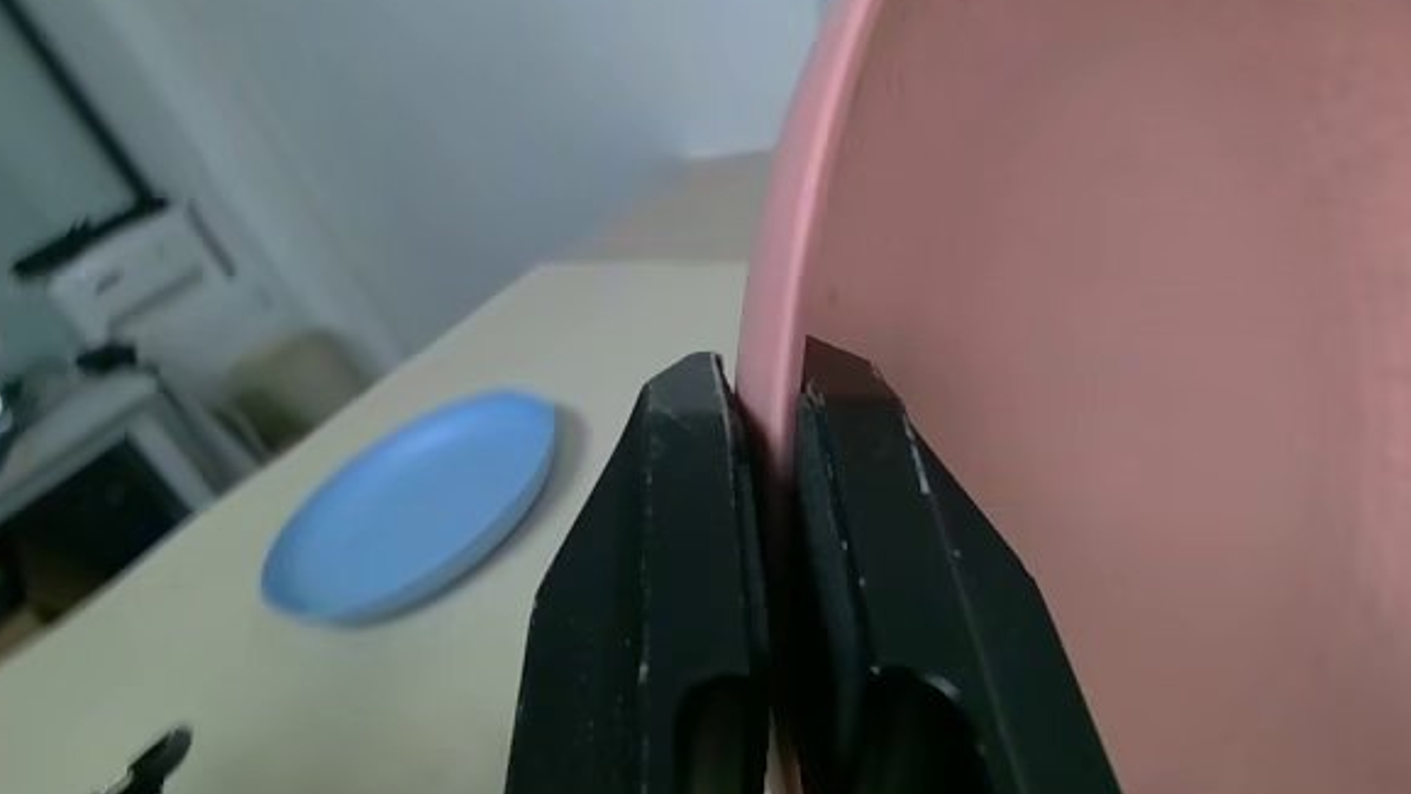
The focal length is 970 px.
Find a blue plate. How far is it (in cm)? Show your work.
Position in the image: (333, 548)
Opposite edges: (275, 605), (556, 418)
Size in the image = √((556 − 275)² + (605 − 418)²) = 338 px
Real size ≈ 18.9 cm
Distance = focal length × real size ÷ size in the image = 970 × 18.9 ÷ 338 = 54.2 cm
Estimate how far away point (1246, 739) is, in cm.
14.2
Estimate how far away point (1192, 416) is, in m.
0.15
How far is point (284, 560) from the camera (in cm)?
58.1
